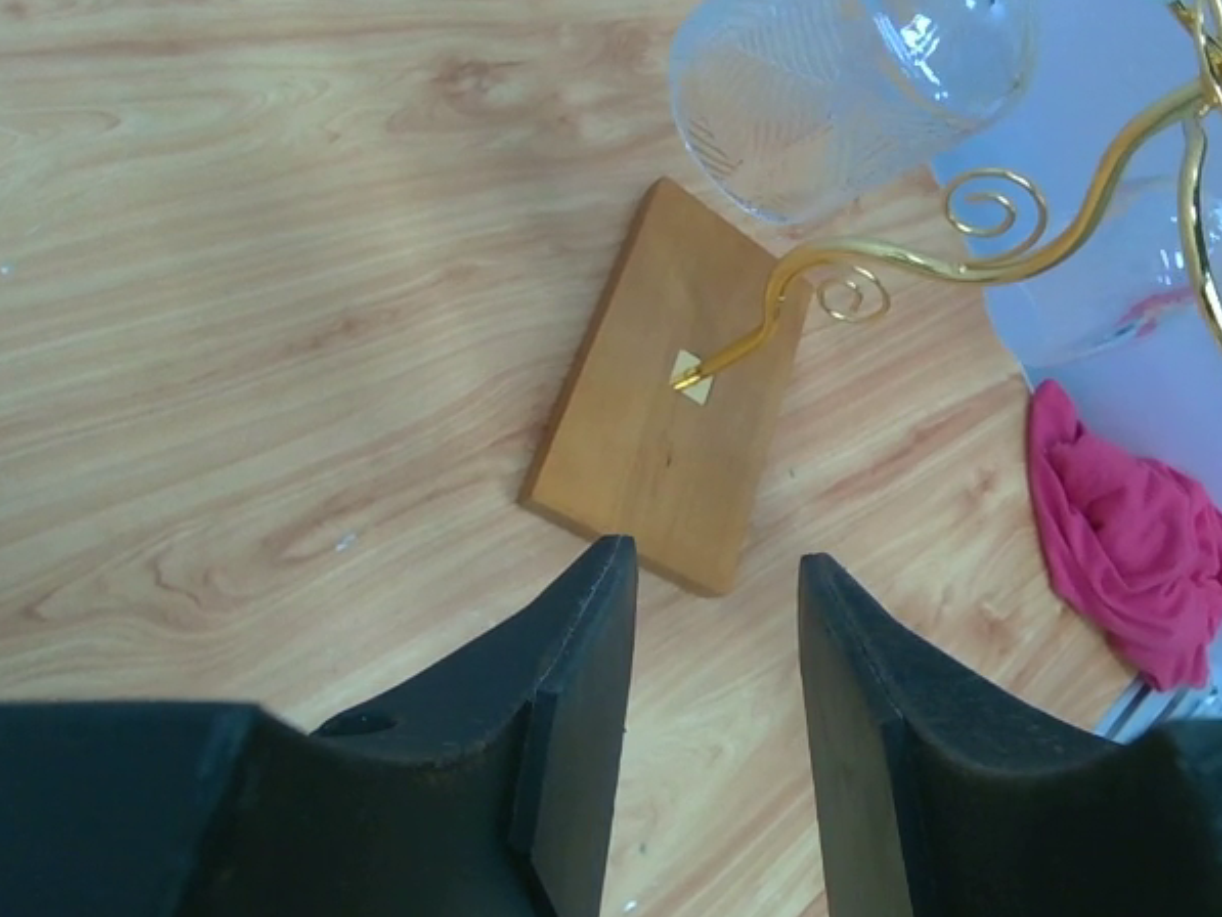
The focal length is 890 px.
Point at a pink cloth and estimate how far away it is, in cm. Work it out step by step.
Location: (1151, 557)
Edge pixels: (1028, 438), (1216, 627)
Span in the image = sqrt((1216 - 1028)^2 + (627 - 438)^2) = 267 px
Real span: about 21.0 cm
Depth = focal length * real span / span in the image = 890 * 21.0 / 267 = 70.0 cm
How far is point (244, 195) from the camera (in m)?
0.391
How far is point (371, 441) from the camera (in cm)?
40.0
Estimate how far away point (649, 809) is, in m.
0.437
